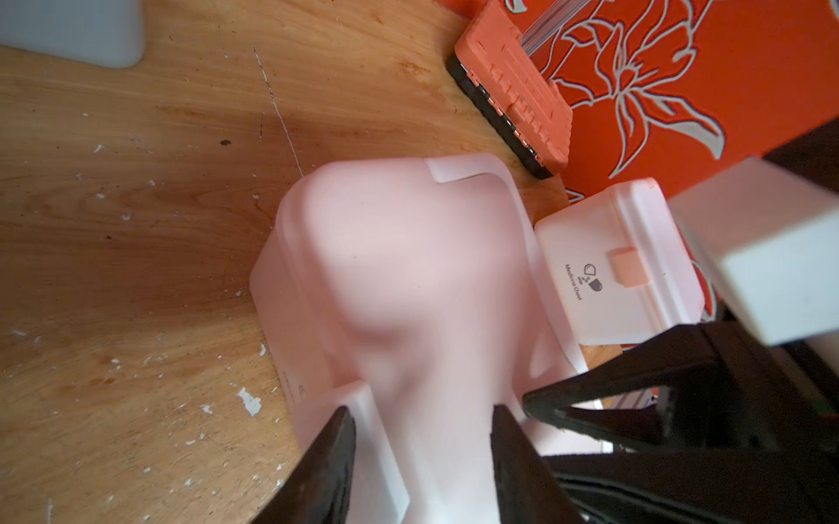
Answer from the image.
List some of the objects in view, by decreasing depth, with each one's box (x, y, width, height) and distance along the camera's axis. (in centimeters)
1. orange plastic case: [447, 0, 125, 178], 44.1 cm
2. white plastic container: [535, 178, 169, 167], 40.5 cm
3. white plastic container: [250, 155, 336, 369], 12.8 cm

